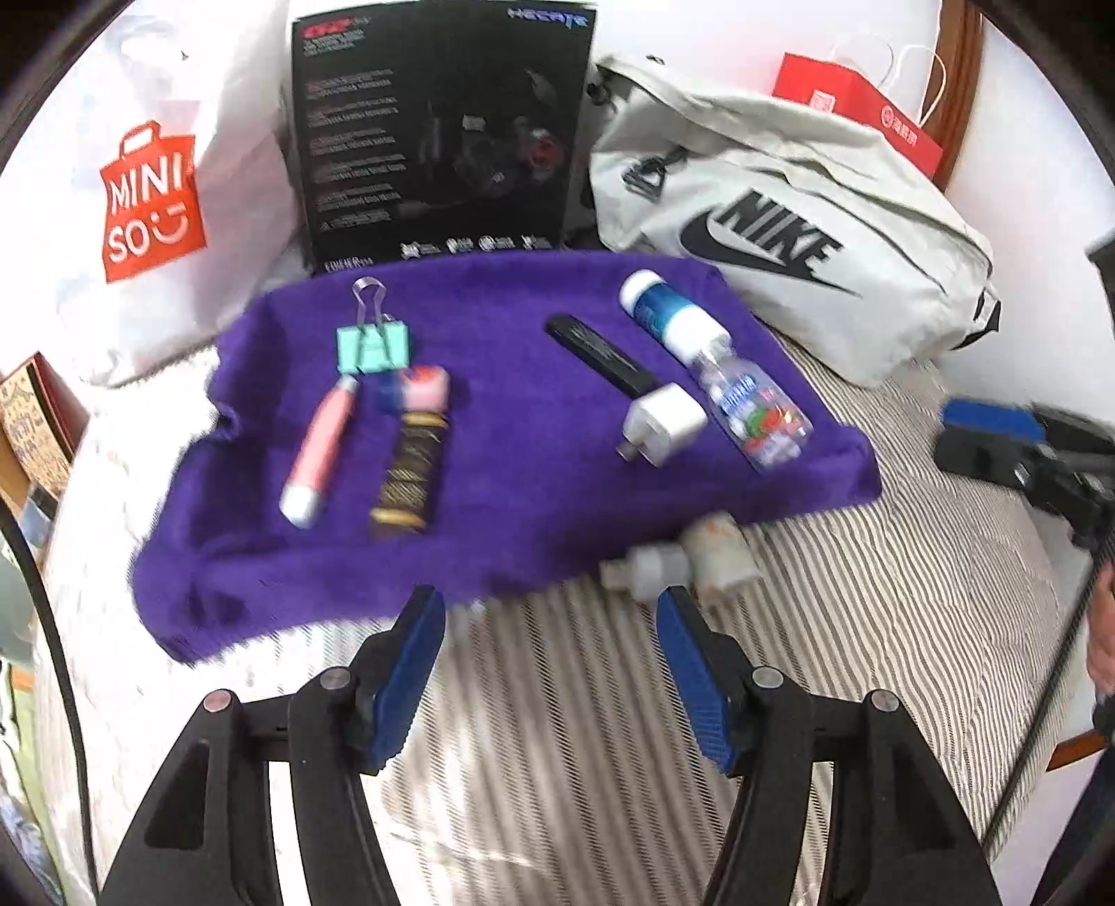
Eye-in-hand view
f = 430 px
Which side of the image would the pink tube at (319, 450) move toward on its way to the black bar, the left or the right? Right
Tell me whether the black bar is left or right of the dark gold-lettered tube at (410, 474) in the image. Right
In this wrist-camera shot, is the blue-and-white bottle at (666, 314) to the right or the left of the dark gold-lettered tube at (410, 474)? Right
To bring the white charger to the black headset box at (440, 133), should the robot move it toward the left or the right side of the image? Left
In the photo, does the dark gold-lettered tube at (410, 474) lie right or left of the small white bottle at (680, 562)? Left
In this image, would the pink tube at (319, 450) be right or left of the purple towel at (530, 488)? Left
If the robot picked up the pink tube at (319, 450), which horizontal direction would it need to carry it to reach the grey Nike bag at (788, 237)? Right
With the green binder clip as the reference, is the small white bottle at (680, 562) to its left or right in the image? Right
